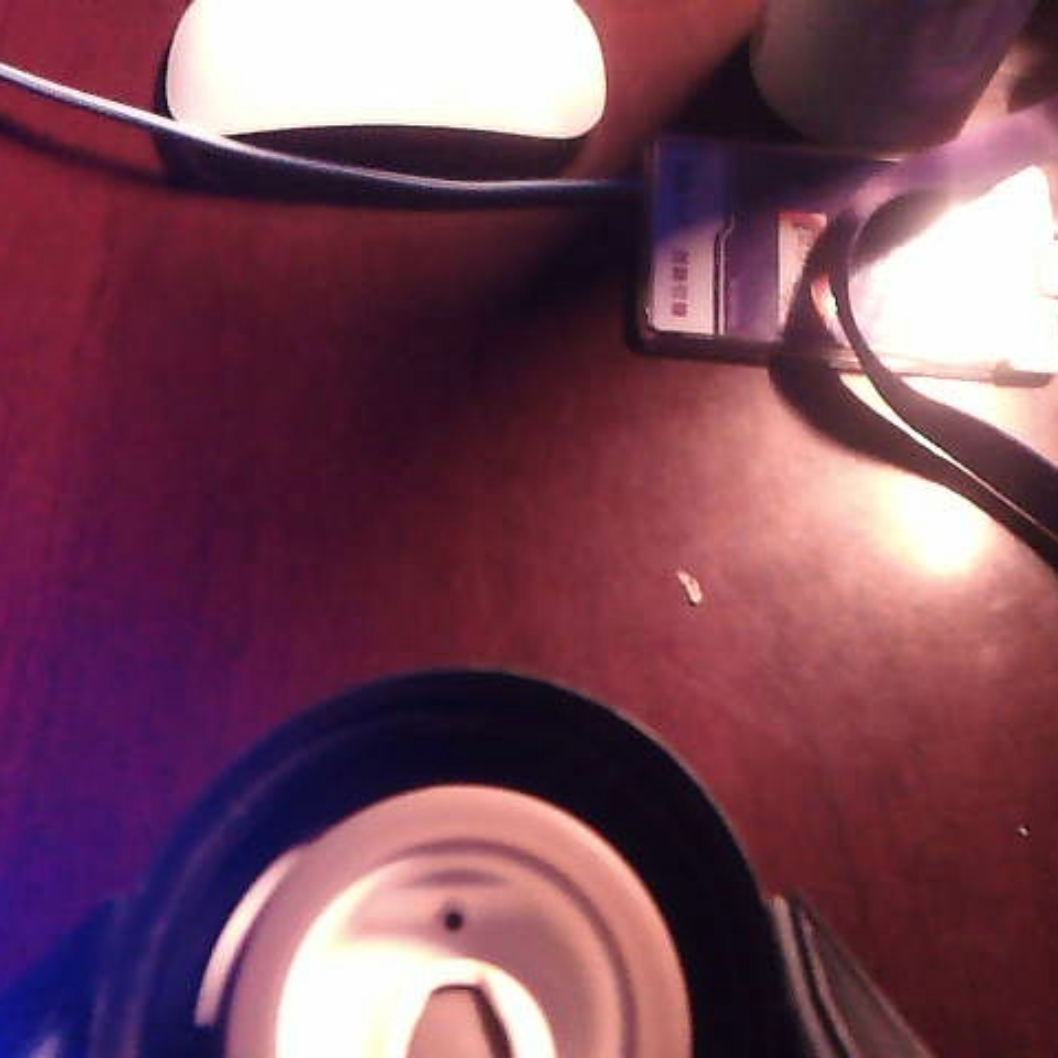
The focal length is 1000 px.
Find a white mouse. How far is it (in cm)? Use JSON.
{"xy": [510, 67], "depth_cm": 26.2}
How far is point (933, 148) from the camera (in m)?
0.260
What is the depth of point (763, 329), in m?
0.247
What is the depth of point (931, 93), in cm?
25.3
